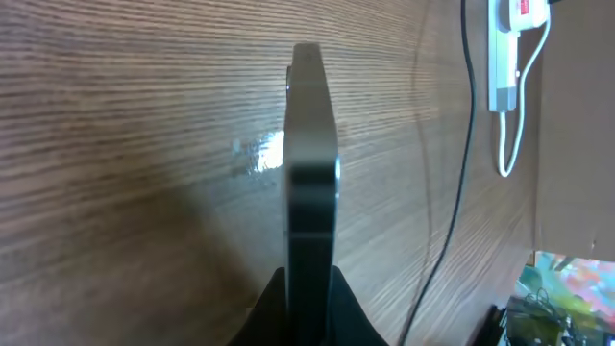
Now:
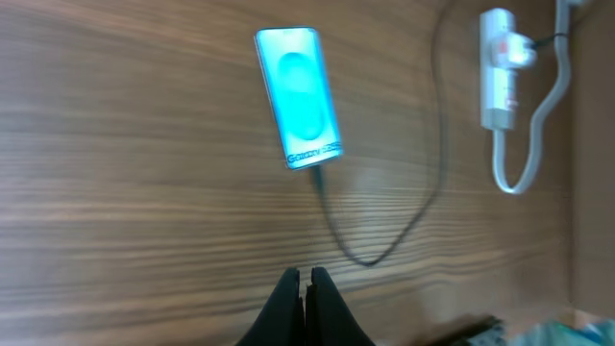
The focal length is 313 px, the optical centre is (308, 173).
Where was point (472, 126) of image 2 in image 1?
[481, 113]
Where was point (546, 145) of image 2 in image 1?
[527, 104]
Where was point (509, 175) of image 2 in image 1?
[506, 158]
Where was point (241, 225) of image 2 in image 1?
out of view
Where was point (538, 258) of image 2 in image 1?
[518, 223]
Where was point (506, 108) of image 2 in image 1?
[515, 83]
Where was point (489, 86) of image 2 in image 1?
[499, 58]
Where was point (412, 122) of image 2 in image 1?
[434, 143]
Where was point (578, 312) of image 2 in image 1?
[536, 252]
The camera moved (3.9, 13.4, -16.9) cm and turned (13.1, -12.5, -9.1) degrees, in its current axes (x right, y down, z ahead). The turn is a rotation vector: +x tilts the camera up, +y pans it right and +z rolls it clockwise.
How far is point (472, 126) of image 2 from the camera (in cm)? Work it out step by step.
Same point in image 1: (481, 113)
Lens distortion: small
Corrected for the turn = (481, 113) rotated by (-13.1, 12.5, 9.1) degrees = (585, 220)
Shift in x = 585 - 472 = 113 px
Pixels from centre = 585 - 308 = 277 px
Depth = (focal length · move right - pixels from centre · move ahead) / shift = (313 · 3.9 - 277 · (-16.9)) / 113 = (1220.7 - (-4681.3)) / 113 = 5902 / 113 = 52.2 cm
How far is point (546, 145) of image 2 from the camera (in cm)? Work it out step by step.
Same point in image 1: (527, 104)
Lens distortion: small
Corrected for the turn = (527, 104) rotated by (-13.1, 12.5, 9.1) degrees = (649, 218)
Shift in x = 649 - 546 = 103 px
Pixels from centre = 649 - 308 = 341 px
Depth = (focal length · move right - pixels from centre · move ahead) / shift = (313 · 3.9 - 341 · (-16.9)) / 103 = (1220.7 - (-5762.9)) / 103 = 6983.6 / 103 = 67.8 cm
